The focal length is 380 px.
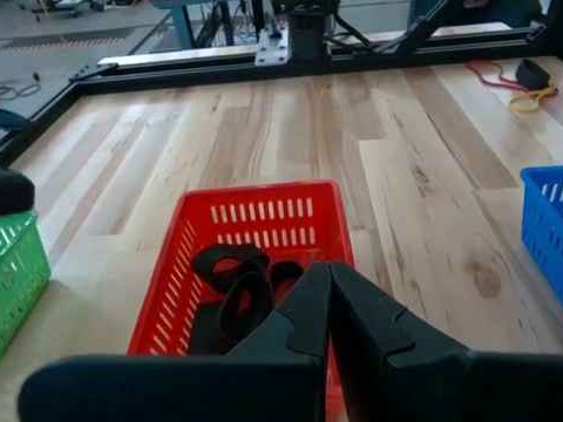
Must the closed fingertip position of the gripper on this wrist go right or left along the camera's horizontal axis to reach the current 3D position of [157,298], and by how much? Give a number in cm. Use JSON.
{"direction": "left", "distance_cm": 8.2}

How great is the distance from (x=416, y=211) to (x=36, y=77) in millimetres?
4018

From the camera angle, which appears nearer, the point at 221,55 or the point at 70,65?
the point at 221,55

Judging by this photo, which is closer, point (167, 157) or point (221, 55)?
point (167, 157)

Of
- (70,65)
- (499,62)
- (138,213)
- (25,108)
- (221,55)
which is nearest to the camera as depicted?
(138,213)

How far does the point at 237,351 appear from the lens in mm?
60

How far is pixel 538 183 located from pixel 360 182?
0.482 ft

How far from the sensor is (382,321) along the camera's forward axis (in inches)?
2.69

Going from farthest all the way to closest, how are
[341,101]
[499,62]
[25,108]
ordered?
[25,108] → [499,62] → [341,101]

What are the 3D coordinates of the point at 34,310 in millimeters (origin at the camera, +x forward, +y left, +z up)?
(283, 181, -73)

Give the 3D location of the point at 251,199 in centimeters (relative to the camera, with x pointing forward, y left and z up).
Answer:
(27.5, 2.1, 0.8)

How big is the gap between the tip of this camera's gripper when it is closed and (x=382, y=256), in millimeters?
186

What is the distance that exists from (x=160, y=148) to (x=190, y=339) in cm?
28.7

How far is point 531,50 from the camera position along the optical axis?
1.773 feet

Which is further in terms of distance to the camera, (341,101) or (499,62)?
(499,62)

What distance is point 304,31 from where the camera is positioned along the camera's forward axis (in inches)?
21.52

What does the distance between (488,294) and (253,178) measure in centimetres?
23.2

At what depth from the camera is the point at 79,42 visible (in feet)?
13.53

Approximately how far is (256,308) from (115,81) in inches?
20.28

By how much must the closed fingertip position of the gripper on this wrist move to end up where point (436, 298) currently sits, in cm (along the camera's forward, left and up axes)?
(14.1, -9.0, -3.9)

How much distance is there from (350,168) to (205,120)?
0.718 feet

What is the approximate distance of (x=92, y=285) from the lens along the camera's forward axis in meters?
0.29

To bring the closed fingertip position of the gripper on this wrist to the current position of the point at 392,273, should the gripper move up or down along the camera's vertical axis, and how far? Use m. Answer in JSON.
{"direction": "down", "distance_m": 0.025}

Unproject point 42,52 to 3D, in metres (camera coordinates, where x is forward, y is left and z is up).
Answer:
(4.007, 2.463, 1.642)

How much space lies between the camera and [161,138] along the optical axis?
471 mm

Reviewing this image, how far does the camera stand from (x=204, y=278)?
251 millimetres

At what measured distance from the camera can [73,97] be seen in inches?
23.33
